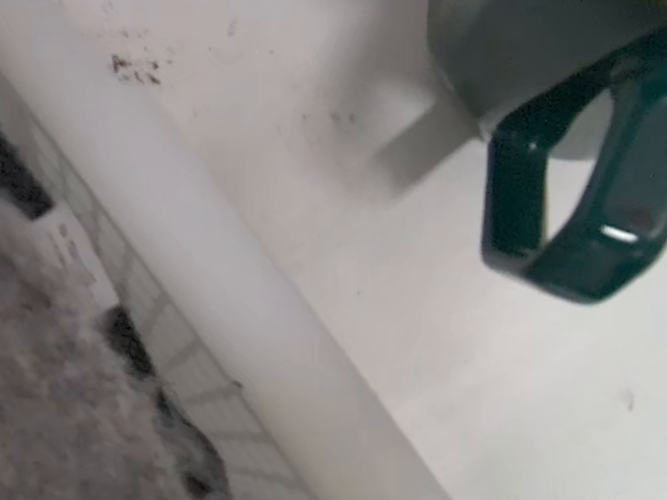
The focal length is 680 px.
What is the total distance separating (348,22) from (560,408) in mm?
128

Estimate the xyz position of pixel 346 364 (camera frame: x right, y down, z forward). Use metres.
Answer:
(0.001, 0.018, 0.117)

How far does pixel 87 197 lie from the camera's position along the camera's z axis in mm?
119

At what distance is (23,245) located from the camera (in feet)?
0.299

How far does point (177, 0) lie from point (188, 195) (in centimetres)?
13.1

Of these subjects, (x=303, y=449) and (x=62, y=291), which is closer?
(x=62, y=291)

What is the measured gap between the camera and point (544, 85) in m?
0.172

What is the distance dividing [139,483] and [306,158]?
0.150 m

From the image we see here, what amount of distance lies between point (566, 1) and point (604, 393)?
0.423 ft

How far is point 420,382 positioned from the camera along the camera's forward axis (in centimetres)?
22.7

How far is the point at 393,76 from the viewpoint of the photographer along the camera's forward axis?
23.4cm

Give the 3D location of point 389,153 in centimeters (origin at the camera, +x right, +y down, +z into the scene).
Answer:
(1.4, -2.6, 23.2)

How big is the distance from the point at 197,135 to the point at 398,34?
0.219ft

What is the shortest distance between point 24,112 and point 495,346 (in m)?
0.162

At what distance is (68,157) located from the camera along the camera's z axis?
115 millimetres

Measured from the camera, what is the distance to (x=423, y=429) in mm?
226

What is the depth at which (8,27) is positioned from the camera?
0.371 feet

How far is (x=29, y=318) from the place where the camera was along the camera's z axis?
88 mm

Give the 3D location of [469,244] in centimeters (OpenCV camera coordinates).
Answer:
(3.8, 0.0, 23.3)
